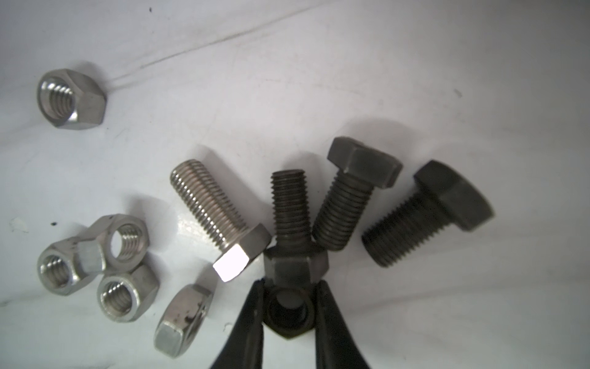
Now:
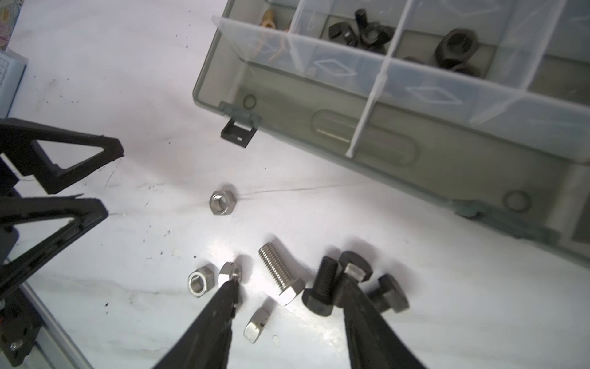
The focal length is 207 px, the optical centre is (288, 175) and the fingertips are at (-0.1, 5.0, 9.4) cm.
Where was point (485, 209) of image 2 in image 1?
out of view
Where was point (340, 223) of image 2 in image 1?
[320, 88]
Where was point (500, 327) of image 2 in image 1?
out of view
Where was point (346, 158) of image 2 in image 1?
out of view
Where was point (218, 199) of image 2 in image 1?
[61, 93]
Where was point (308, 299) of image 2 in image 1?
[272, 264]
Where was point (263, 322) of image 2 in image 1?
[190, 313]
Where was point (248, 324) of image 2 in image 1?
[160, 325]
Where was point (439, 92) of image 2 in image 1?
out of view
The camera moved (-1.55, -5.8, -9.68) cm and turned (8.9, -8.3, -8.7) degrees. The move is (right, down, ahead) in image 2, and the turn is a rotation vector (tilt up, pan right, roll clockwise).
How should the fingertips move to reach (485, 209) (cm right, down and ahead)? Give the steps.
Match in image 1: out of view, so can't triangulate
Depth by eye ≈ 11.9 cm
Right of the camera ≈ 11.4 cm
Down from the camera ≈ 1.8 cm
Offset = (right, down, depth) − fingertips = (11.4, 1.8, 11.9) − (-0.1, 5.0, 9.4) = (11.5, -3.2, 2.5) cm
Between the fingers? no
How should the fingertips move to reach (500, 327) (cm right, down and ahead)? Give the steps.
Match in image 1: out of view, so can't triangulate
Depth by eye ≈ 14.9 cm
Right of the camera ≈ 15.3 cm
Down from the camera ≈ 10.3 cm
Offset = (right, down, depth) − fingertips = (15.3, 10.3, 14.9) − (-0.1, 5.0, 9.4) = (15.4, 5.3, 5.5) cm
Between the fingers? no
